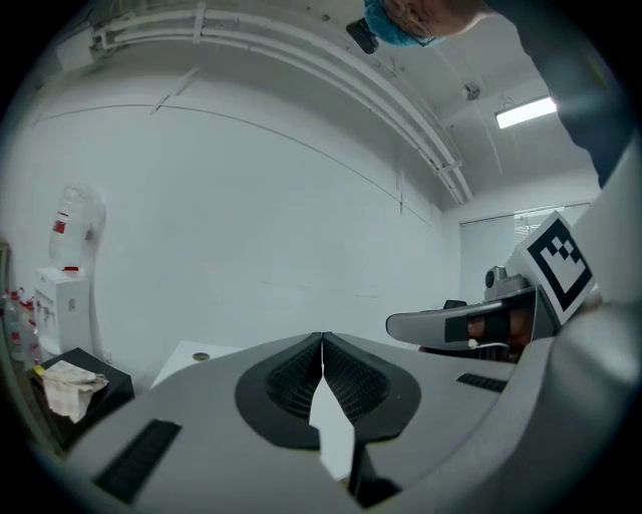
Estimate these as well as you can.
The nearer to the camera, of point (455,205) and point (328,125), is point (328,125).
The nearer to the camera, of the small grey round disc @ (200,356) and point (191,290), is the small grey round disc @ (200,356).
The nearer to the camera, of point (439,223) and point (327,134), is point (327,134).
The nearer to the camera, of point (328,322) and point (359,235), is point (328,322).
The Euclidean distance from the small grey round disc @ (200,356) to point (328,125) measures 185.3 cm.
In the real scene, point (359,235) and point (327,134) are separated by 97.5 cm, point to point.
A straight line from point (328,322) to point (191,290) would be 88.8 cm long.
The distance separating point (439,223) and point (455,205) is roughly 47.1 cm.
